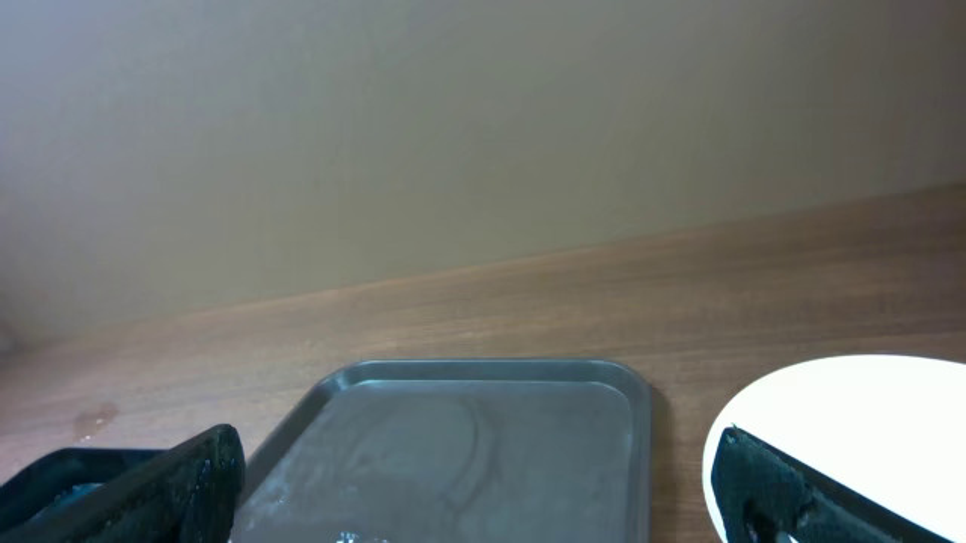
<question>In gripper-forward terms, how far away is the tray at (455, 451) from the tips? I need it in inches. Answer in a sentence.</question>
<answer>The remaining forward travel before the fingers are even with the tray at (455, 451) is 7.7 inches.</answer>
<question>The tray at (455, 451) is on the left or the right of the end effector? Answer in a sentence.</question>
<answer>From the hand's current position, the tray at (455, 451) is to the left.</answer>
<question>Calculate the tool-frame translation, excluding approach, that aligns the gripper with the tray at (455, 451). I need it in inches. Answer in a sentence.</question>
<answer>To center the tray at (455, 451) on the tool axis, the gripper moves 0.7 inches left and 7.7 inches down.</answer>
